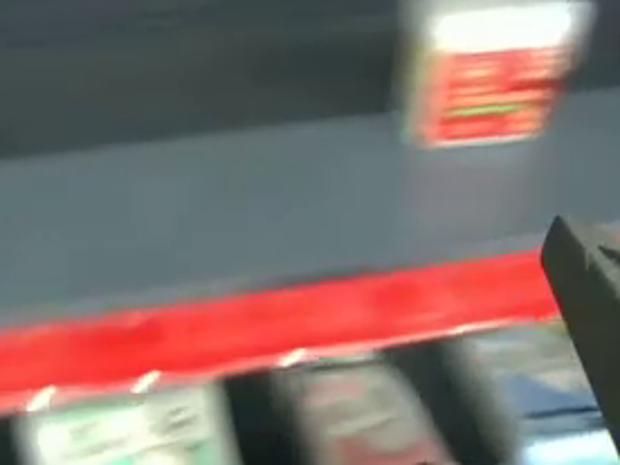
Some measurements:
[request] What's the camera's distance to the point at [133, 257] (m)? Format: JSON
[reply] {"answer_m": 0.387}
[request] So how far away from us is the point at [126, 144] in this picture (m)? Format: JSON
[reply] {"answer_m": 0.474}
[request] Please tell me the depth of the point at [210, 48] as seen from the camera. Measure in m. Format: JSON
[reply] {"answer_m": 0.579}
[request] What's the straight distance from the point at [210, 48] over to the point at [245, 86] (m)? Format: JSON
[reply] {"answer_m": 0.069}
[request] distance the point at [126, 144] and the point at [86, 362]
Measure in m. Format: JSON
[reply] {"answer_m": 0.172}
